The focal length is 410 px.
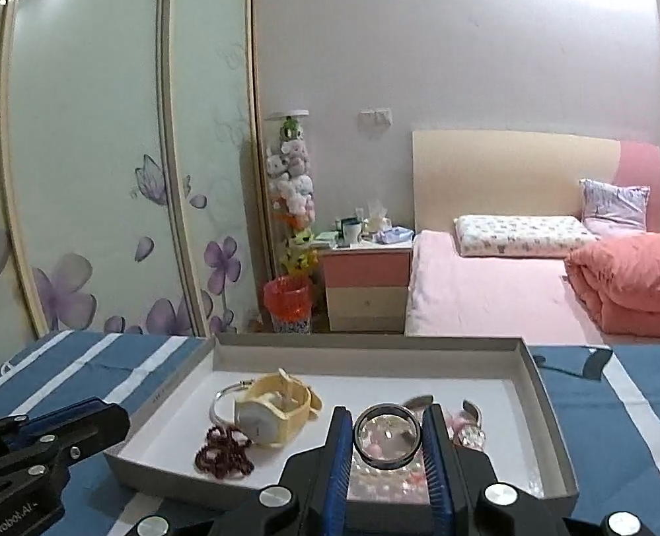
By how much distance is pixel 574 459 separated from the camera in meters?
0.23

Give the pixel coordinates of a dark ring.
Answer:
(387, 436)

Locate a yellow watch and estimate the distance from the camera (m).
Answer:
[273,410], 0.281 m

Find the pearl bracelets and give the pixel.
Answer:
(389, 486)

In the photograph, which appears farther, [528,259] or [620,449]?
[528,259]

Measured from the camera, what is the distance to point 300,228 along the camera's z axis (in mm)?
2151

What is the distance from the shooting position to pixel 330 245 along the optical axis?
2034 millimetres

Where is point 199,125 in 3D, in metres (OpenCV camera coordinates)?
(-0.587, -0.635, 1.666)

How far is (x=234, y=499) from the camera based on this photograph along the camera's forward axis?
8.52 inches

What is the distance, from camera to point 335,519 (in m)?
0.07

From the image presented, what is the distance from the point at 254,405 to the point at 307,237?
6.170 ft

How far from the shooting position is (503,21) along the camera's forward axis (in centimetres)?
174.2

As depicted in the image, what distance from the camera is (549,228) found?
5.526 feet

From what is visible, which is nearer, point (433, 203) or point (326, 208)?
point (433, 203)

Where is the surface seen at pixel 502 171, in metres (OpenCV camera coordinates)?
(0.862, -0.516, 1.923)

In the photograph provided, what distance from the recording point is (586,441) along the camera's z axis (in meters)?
0.24

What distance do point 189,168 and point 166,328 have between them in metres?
0.65

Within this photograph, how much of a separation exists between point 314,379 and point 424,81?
1975 millimetres

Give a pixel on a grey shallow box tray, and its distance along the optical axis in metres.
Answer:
(548, 416), 0.244 metres

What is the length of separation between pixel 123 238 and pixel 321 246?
3.397 feet
